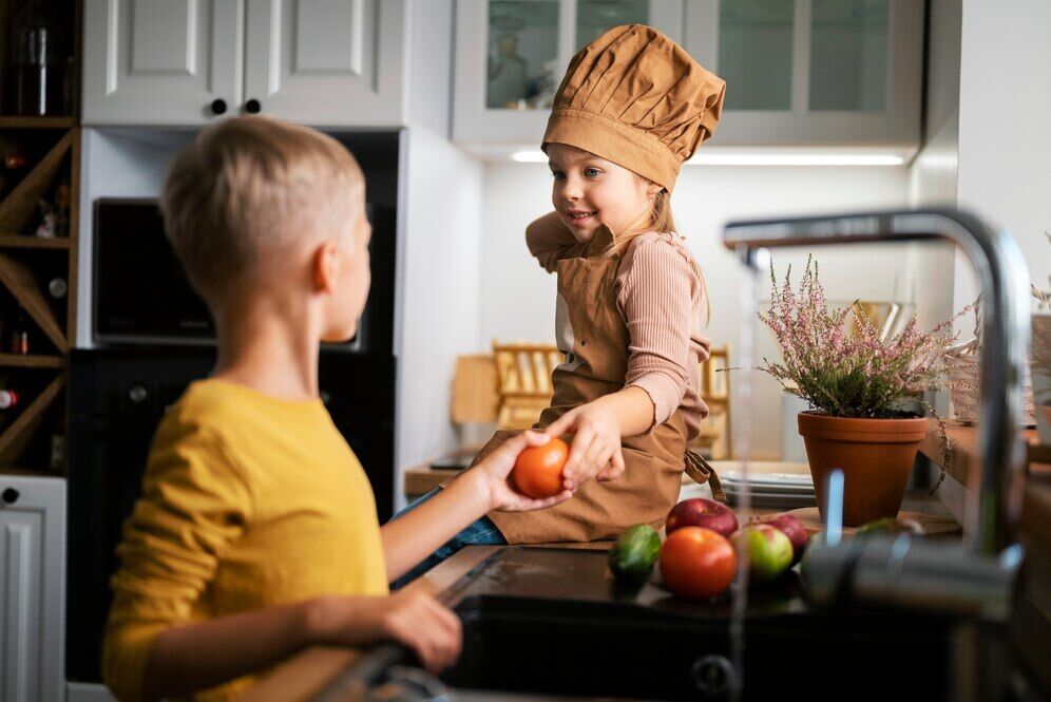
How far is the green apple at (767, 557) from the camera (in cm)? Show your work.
Endpoints: (766, 524), (766, 583)
Actual size: about 5.5 cm
Size in the image = 583 - 524 = 59 px
Focal length: about 1120 px
Distance from the camera = focal length * actual size / size in the image = 1120 * 5.5 / 59 = 104.4 cm
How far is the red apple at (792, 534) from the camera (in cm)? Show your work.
Endpoints: (768, 517), (800, 561)
Actual size: about 5.4 cm
Size in the image = sqrt((800 - 768)^2 + (561 - 517)^2) = 54 px
Distance from the camera = focal length * actual size / size in the image = 1120 * 5.4 / 54 = 112.0 cm
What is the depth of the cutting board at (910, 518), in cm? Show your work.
Endpoints: (798, 520), (957, 522)
Actual size: about 20.3 cm
Size in the image = sqrt((957 - 798)^2 + (522 - 520)^2) = 159 px
Distance from the camera = focal length * actual size / size in the image = 1120 * 20.3 / 159 = 143.0 cm
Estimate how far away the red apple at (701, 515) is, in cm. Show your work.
Endpoints: (666, 521), (738, 524)
Actual size: about 7.6 cm
Size in the image = sqrt((738 - 666)^2 + (524 - 521)^2) = 72 px
Distance from the camera = focal length * actual size / size in the image = 1120 * 7.6 / 72 = 118.2 cm
